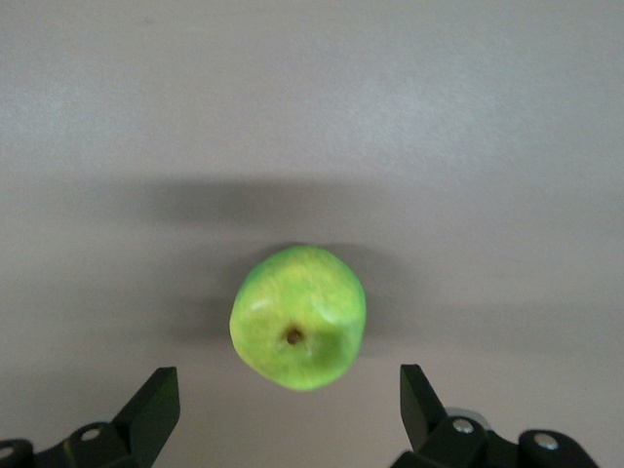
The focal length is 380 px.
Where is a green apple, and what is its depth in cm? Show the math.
Location: (297, 321)
Endpoints: (265, 377), (337, 257)
Apparent span = √((337 − 265)² + (377 − 257)²) = 140 px
True span ≈ 7.8 cm
Depth = focal length × true span / apparent span = 380 × 7.8 / 140 = 21.2 cm
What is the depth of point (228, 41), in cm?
23.0
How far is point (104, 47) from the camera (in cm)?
23.5
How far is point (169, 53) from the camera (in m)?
0.234
